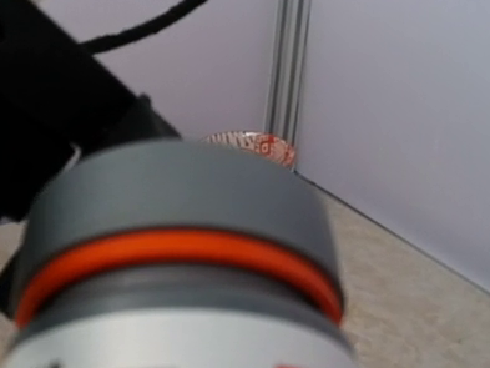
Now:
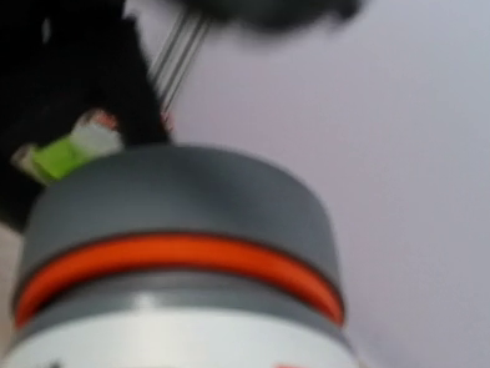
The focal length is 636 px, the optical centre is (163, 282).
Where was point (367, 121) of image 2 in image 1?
[480, 84]
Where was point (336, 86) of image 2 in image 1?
[439, 60]
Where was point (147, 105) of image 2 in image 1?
moved
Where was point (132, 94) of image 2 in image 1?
moved
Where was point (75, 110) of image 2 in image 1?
moved
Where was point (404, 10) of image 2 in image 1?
out of view
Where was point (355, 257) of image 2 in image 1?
out of view
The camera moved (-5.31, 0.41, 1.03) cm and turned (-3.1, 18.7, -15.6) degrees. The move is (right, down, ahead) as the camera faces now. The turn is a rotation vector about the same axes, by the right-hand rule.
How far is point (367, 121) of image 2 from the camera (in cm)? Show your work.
Same point in image 1: (480, 84)
Lens distortion: too large to triangulate
Depth ≈ 66.2 cm
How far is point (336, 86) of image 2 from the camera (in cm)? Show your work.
Same point in image 1: (439, 60)
Lens distortion: too large to triangulate
Depth ≈ 68.7 cm
